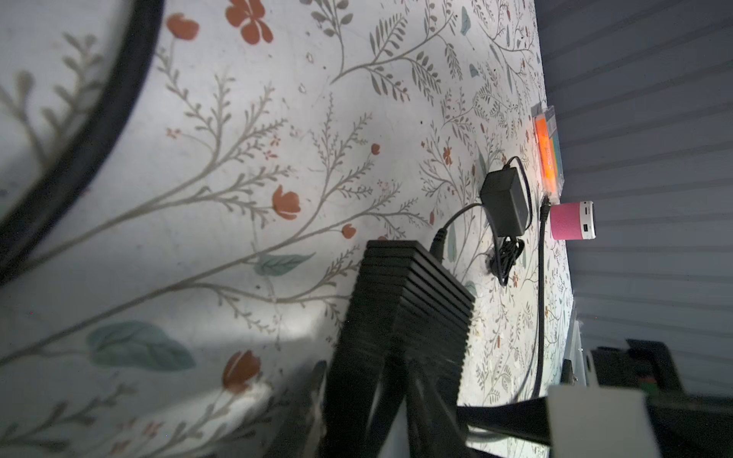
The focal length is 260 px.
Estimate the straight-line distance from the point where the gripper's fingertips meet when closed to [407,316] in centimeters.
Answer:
2.6

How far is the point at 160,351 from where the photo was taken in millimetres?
66

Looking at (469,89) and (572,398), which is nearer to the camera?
(572,398)

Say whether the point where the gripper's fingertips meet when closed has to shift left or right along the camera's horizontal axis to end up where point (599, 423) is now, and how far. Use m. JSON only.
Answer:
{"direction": "right", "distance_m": 0.055}

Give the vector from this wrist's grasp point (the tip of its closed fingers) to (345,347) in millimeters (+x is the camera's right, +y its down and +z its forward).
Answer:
(-7, -7, 8)

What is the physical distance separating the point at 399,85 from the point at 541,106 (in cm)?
45.3

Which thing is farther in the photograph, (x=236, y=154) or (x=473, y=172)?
(x=473, y=172)

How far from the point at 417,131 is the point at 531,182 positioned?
296 mm

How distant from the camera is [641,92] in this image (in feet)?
1.484

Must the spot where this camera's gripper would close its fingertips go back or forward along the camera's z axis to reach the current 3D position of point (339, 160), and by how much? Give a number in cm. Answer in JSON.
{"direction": "forward", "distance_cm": 2.0}

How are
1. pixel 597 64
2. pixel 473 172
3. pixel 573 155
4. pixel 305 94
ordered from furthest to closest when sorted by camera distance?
pixel 573 155, pixel 597 64, pixel 473 172, pixel 305 94

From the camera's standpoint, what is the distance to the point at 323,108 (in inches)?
4.30

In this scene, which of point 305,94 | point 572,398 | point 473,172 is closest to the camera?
point 572,398

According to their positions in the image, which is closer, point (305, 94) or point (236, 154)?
point (236, 154)

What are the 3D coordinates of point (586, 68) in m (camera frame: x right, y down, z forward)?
(0.417, -0.285, 0.487)

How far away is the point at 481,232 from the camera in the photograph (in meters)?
0.229

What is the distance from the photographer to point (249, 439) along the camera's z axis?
81 millimetres

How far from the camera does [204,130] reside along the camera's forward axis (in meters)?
0.077

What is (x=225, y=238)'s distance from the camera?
0.260 ft

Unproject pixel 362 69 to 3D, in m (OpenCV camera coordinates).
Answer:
(-0.002, -0.074, 0.128)

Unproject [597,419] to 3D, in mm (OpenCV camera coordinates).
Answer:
(55, 42, 61)

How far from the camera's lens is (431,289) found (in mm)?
113

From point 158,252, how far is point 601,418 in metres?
0.116

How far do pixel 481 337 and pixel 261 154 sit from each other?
21.1 cm

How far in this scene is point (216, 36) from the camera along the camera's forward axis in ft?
0.264

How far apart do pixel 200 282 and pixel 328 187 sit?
0.056m

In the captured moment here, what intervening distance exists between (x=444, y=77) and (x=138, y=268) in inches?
8.22
